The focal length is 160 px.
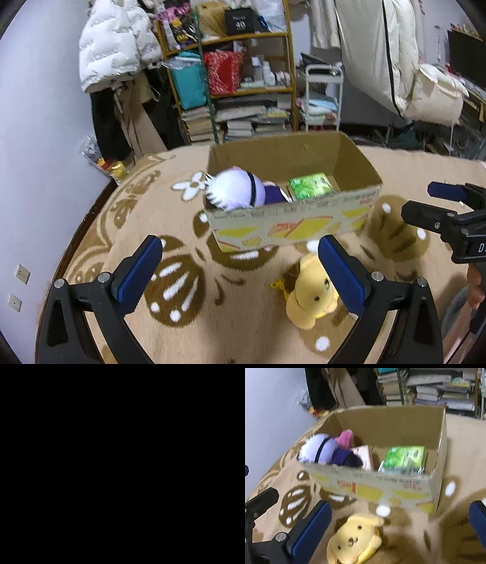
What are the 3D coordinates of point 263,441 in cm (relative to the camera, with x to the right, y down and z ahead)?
(-83.7, -17.0, 113.1)

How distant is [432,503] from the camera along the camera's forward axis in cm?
21.3

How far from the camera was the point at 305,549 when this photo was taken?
0.252 feet

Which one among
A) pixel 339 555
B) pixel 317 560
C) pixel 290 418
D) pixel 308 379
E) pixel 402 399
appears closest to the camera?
pixel 339 555

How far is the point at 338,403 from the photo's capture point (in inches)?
48.02

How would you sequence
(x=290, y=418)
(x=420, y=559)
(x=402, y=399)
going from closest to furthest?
(x=420, y=559)
(x=402, y=399)
(x=290, y=418)

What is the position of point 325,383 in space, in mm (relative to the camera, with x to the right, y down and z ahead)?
(-322, -585, 1069)

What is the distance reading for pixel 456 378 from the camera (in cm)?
80.1

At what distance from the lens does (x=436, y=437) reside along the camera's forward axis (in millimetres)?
288

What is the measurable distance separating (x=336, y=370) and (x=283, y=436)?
676 millimetres

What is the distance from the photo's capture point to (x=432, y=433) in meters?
0.28

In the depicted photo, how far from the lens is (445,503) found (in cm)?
24.2

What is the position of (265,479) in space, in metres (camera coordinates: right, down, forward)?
(-0.390, 0.055, 0.544)

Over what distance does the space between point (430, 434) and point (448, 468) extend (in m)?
0.07

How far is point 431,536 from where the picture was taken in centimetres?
21.9

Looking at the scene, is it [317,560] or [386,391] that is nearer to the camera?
[317,560]

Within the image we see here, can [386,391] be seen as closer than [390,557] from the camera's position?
No

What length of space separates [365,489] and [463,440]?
9.52 inches

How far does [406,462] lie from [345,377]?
1032 millimetres

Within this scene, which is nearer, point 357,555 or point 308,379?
point 357,555

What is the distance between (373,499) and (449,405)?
36.78 inches

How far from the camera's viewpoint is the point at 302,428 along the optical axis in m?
1.33

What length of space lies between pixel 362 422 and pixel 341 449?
96mm
